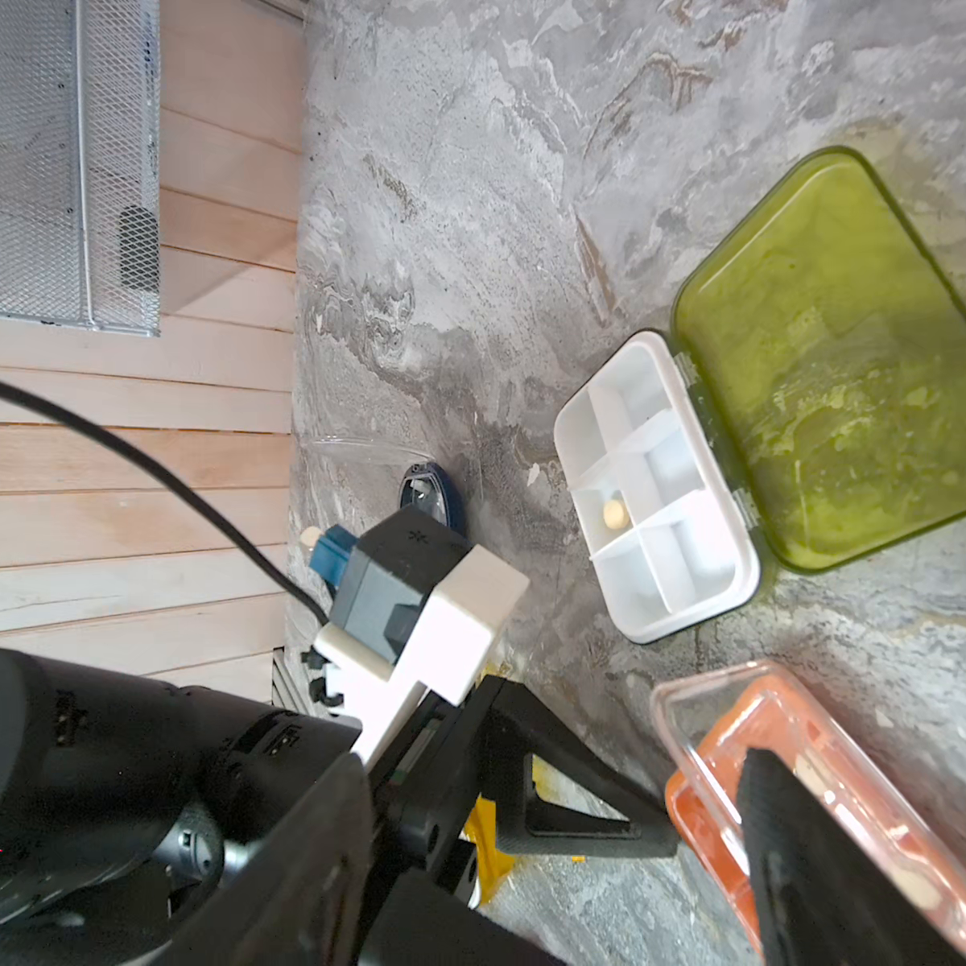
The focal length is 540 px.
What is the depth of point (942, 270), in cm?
13.6
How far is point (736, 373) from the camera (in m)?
0.179
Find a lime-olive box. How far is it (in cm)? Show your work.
Location: (662, 501)
Endpoints: (564, 468), (963, 304)
Size in pixels = sqrt((963 - 564)**2 + (468 - 304)**2) = 431 px
Physical size ~ 13.7 cm
Depth = focal length * physical size / size in pixels = 540 * 13.7 / 431 = 17.2 cm
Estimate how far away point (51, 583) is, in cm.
56.7
